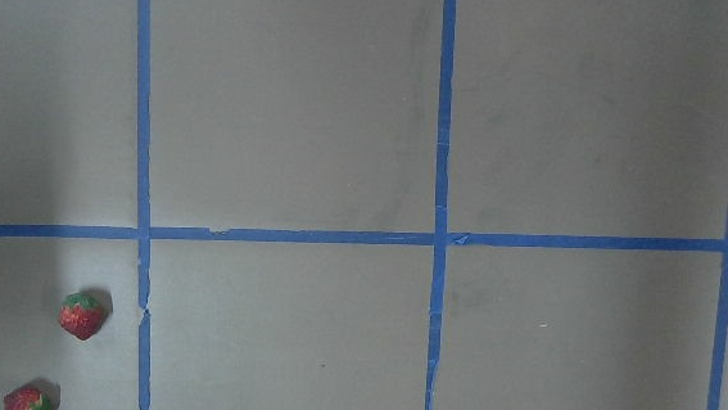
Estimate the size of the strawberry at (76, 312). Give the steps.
Physical span: about 3.4 cm
Endpoints: (61, 304), (100, 326)
Apparent span = sqrt((100 - 61)^2 + (326 - 304)^2) = 45 px
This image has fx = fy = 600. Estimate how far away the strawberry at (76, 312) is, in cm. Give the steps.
Depth = focal length * physical span / apparent span = 600 * 3.4 / 45 = 45.3 cm
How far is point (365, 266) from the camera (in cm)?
48.8
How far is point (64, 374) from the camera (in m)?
0.504
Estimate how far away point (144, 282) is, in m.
0.493
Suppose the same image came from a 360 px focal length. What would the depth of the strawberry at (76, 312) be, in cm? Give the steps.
Depth = focal length * physical span / apparent span = 360 * 3.4 / 45 = 27.2 cm
